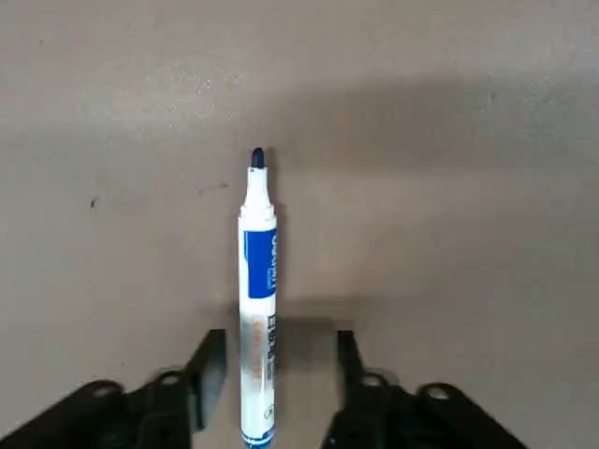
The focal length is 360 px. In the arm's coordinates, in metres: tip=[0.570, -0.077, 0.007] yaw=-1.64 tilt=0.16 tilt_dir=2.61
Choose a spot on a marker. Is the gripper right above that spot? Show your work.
Marker: at (259, 300)
Where the gripper would land: (284, 336)
Offset right in the image ≈ -0.008 m
Offset up in the image ≈ 0.026 m
Image right, in the arm's axes = (cos(yaw), sin(yaw)) = (cos(-1.64), sin(-1.64)) = (-0.069, -0.998)
Image up, in the arm's axes = (-sin(yaw), cos(yaw)) = (0.998, -0.069)
Move = offset right × image right + offset up × image up = -0.008 × (-0.069, -0.998) + 0.026 × (0.998, -0.069) = (0.026, 0.006) m
New position = tip + move = (0.570, -0.077) + (0.026, 0.006) = (0.596, -0.071) m
Length of the move = √(0.026² + 0.006²) = 0.027 m
Lined up (within 0.02 m)? 0.027 ≥ 0.02, so no
